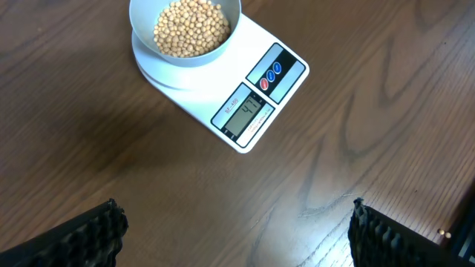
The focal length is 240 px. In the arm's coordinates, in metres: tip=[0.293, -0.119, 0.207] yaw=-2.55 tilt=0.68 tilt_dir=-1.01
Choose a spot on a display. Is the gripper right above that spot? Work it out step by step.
Display: pixel (245, 114)
Spot straight below the gripper: (233, 197)
Error right in the image ~ 0.013 m
Error up in the image ~ 0.102 m
Image right, in the arm's axes = (cos(yaw), sin(yaw)) = (cos(-2.55), sin(-2.55)) = (-0.830, -0.558)
Image up, in the arm's axes = (-sin(yaw), cos(yaw)) = (0.558, -0.830)
Move = error right * image right + error up * image up = 0.013 * (-0.830, -0.558) + 0.102 * (0.558, -0.830) = (0.046, -0.092) m
Goal = tip + move = (0.293, -0.119) + (0.046, -0.092) = (0.339, -0.211) m
Length of the move = sqrt(0.046**2 + (-0.092)**2) = 0.103 m
Lined up (within 0.02 m)? 0.103 >= 0.02, so no
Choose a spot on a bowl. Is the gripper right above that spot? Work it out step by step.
Bowl: pixel (142, 18)
Spot straight below the gripper: (233, 197)
Error right in the image ~ -0.106 m
Error up in the image ~ 0.196 m
Image right, in the arm's axes = (cos(yaw), sin(yaw)) = (cos(-2.55), sin(-2.55)) = (-0.830, -0.558)
Image up, in the arm's axes = (-sin(yaw), cos(yaw)) = (0.558, -0.830)
Move = error right * image right + error up * image up = -0.106 * (-0.830, -0.558) + 0.196 * (0.558, -0.830) = (0.197, -0.104) m
Goal = tip + move = (0.293, -0.119) + (0.197, -0.104) = (0.490, -0.223) m
Length of the move = sqrt(0.197**2 + (-0.104)**2) = 0.223 m
Lined up (within 0.02 m)? 0.223 >= 0.02, so no
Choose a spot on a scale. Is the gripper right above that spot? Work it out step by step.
Scale: pixel (233, 92)
Spot straight below the gripper: (233, 197)
Error right in the image ~ -0.003 m
Error up in the image ~ 0.131 m
Image right, in the arm's axes = (cos(yaw), sin(yaw)) = (cos(-2.55), sin(-2.55)) = (-0.830, -0.558)
Image up, in the arm's axes = (-sin(yaw), cos(yaw)) = (0.558, -0.830)
Move = error right * image right + error up * image up = -0.003 * (-0.830, -0.558) + 0.131 * (0.558, -0.830) = (0.076, -0.107) m
Goal = tip + move = (0.293, -0.119) + (0.076, -0.107) = (0.369, -0.226) m
Length of the move = sqrt(0.076**2 + (-0.107)**2) = 0.131 m
Lined up (within 0.02 m)? 0.131 >= 0.02, so no
